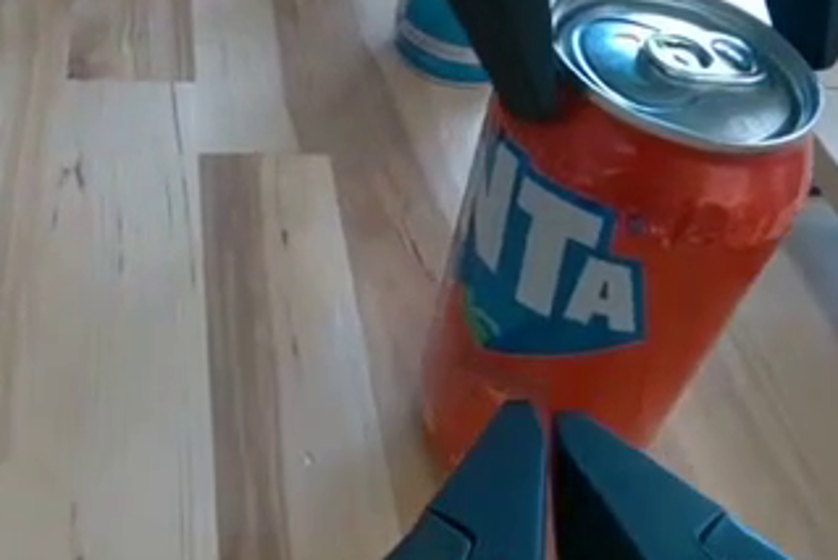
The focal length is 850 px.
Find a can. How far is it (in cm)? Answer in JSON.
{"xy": [634, 198], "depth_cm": 14.5}
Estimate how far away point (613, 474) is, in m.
0.082
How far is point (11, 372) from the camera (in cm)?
22.1
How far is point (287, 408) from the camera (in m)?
0.232
